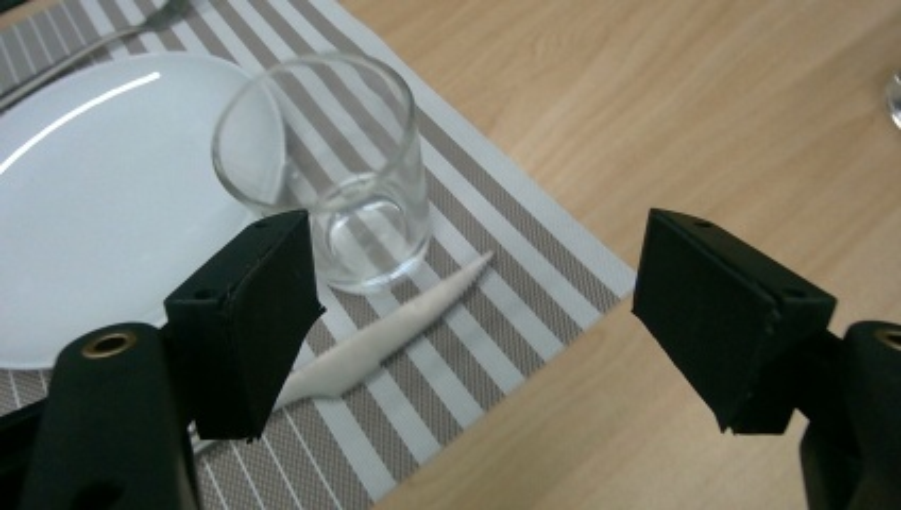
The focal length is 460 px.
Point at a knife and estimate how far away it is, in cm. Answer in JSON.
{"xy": [324, 379], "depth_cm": 20.4}
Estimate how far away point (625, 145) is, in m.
0.25
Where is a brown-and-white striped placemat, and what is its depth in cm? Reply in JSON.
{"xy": [343, 447], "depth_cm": 19.4}
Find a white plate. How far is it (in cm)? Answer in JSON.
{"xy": [120, 213], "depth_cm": 26.2}
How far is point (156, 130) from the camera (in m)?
0.29
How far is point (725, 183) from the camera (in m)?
0.23
